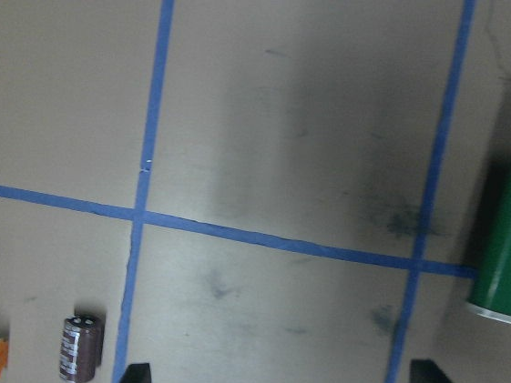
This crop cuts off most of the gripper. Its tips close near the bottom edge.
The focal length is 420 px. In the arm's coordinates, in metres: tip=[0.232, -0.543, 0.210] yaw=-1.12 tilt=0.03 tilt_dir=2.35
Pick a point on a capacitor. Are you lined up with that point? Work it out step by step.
Capacitor: at (80, 357)
Where the gripper would land: (266, 257)
Error right in the picture ≈ -0.156 m
Error up in the picture ≈ -0.079 m
Picture right, in the arm's axes = (cos(yaw), sin(yaw)) = (cos(-1.12), sin(-1.12)) = (0.436, -0.900)
Picture up, in the arm's axes = (-sin(yaw), cos(yaw)) = (0.900, 0.436)
Move = error right * picture right + error up * picture up = -0.156 * (0.436, -0.900) + (-0.079) * (0.900, 0.436) = (-0.139, 0.106) m
New position = tip + move = (0.232, -0.543) + (-0.139, 0.106) = (0.093, -0.437) m
Distance to move = sqrt((-0.139)^2 + 0.106^2) = 0.175 m
Lined up (within 0.02 m)? 0.175 >= 0.02, so no
